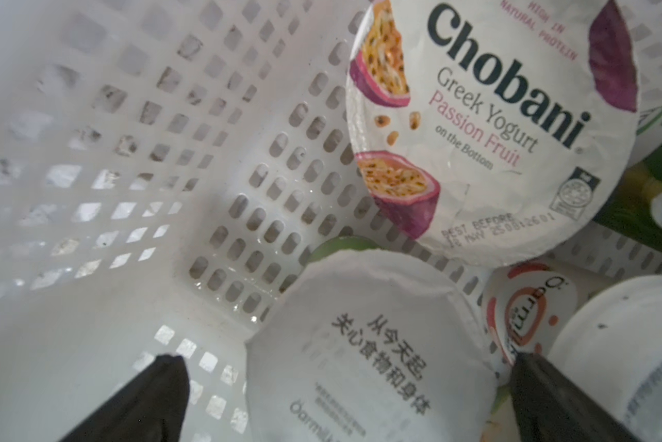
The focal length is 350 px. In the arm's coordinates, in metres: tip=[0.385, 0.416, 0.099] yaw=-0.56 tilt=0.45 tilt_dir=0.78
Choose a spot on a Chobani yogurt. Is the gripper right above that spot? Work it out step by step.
Chobani yogurt: pixel (491, 99)
Where the gripper would land: (336, 282)
Gap right in the image ≈ 0.050 m
Gap up in the image ≈ 0.074 m
Image right, in the arm's axes = (cos(yaw), sin(yaw)) = (cos(-0.56), sin(-0.56)) = (0.847, -0.531)
Image up, in the arm's axes = (-sin(yaw), cos(yaw)) = (0.531, 0.847)
Move = gap right · image right + gap up · image up = 0.050 · (0.847, -0.531) + 0.074 · (0.531, 0.847) = (0.082, 0.036) m
Target = tip + move = (0.385, 0.416) + (0.082, 0.036) = (0.467, 0.452) m
Length of the move = √(0.082² + 0.036²) = 0.090 m
Lined up (within 0.02 m)? 0.090 ≥ 0.02, so no
